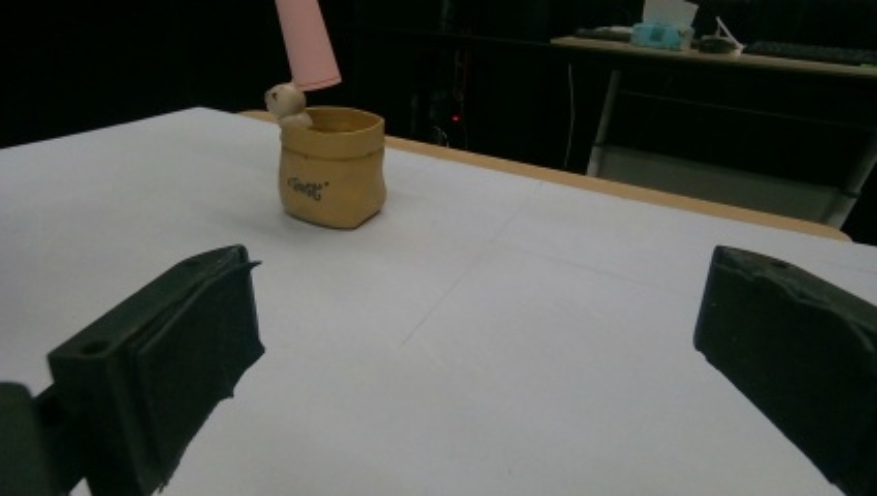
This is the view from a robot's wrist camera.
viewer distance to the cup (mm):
319
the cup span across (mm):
75
